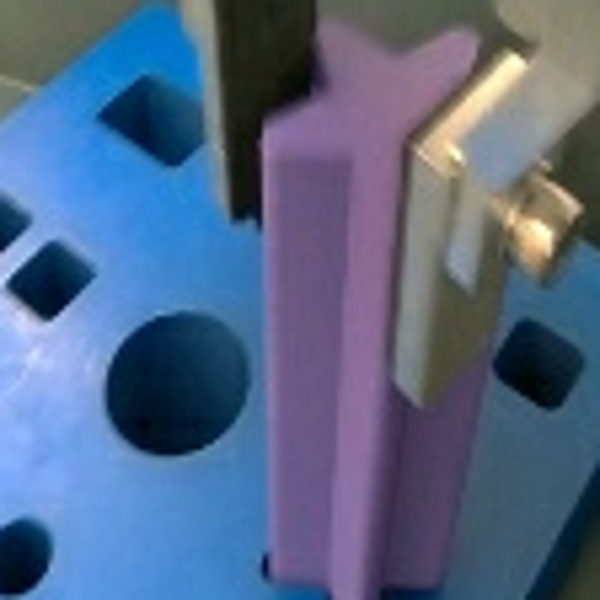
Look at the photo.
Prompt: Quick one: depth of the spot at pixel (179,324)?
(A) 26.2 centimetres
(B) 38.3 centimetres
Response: (A) 26.2 centimetres

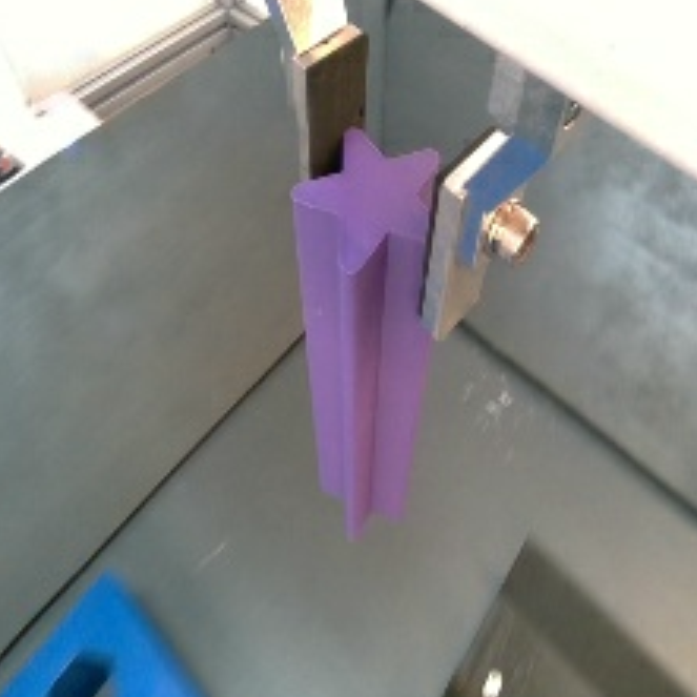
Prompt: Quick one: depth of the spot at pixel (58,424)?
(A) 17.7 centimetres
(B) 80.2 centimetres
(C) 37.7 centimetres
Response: (C) 37.7 centimetres

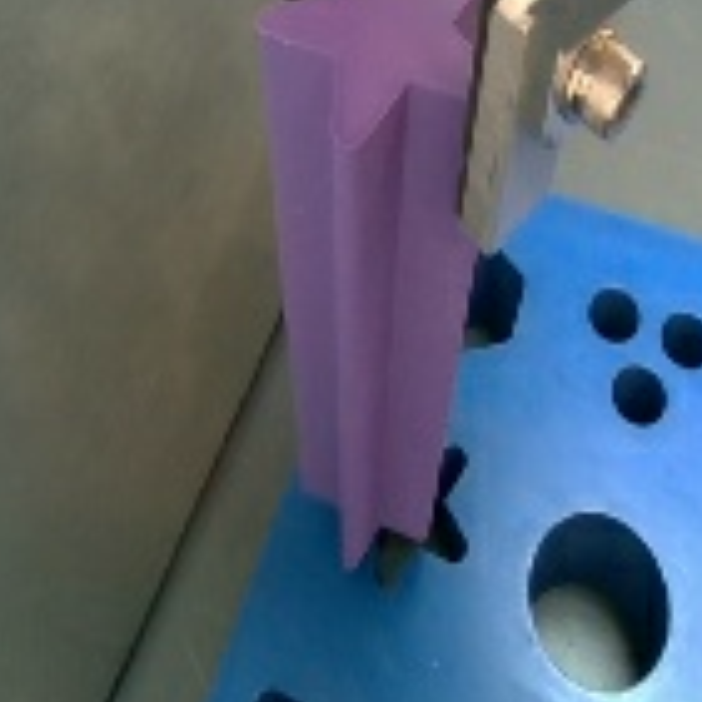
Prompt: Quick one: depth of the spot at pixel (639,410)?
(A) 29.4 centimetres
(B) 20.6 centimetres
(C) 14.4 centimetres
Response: (A) 29.4 centimetres

